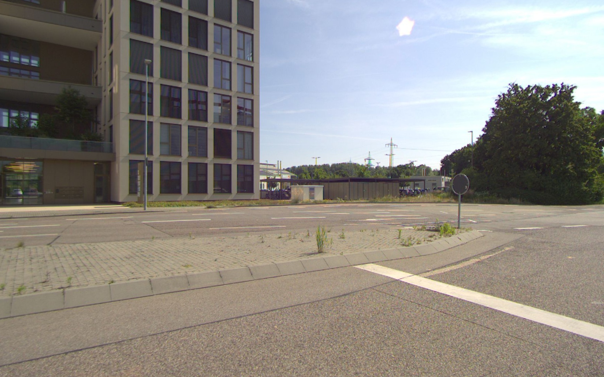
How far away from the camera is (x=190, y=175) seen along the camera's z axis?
35.6m

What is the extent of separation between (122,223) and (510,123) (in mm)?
49887

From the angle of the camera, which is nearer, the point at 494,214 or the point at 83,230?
the point at 83,230

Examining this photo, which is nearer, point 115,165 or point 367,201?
point 367,201

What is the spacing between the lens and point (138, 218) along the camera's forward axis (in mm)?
14778

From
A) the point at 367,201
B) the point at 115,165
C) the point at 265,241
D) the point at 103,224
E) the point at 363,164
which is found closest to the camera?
the point at 265,241

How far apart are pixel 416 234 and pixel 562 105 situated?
44220 mm

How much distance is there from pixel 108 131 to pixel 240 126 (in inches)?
523

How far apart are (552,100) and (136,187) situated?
4719cm

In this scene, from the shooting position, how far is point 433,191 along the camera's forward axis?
4547 cm

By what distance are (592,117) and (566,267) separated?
191 ft

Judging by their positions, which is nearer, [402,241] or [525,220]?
[402,241]

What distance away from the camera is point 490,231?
1113cm

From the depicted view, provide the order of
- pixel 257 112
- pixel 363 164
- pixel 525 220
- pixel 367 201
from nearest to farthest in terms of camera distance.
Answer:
pixel 525 220 < pixel 367 201 < pixel 257 112 < pixel 363 164

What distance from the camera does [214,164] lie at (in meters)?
37.4

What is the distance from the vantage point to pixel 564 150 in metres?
42.7

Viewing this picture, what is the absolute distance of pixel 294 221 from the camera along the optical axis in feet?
45.7

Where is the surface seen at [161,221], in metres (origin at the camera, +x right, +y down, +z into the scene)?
(-5.43, 1.23, 13.72)

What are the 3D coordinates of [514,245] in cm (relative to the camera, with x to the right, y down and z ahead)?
(498, 128, 865)

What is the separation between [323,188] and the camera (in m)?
48.4

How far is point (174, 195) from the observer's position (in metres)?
34.4

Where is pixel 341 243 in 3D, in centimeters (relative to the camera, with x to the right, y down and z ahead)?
(79, 108, 735)

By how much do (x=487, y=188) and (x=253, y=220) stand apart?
1449 inches
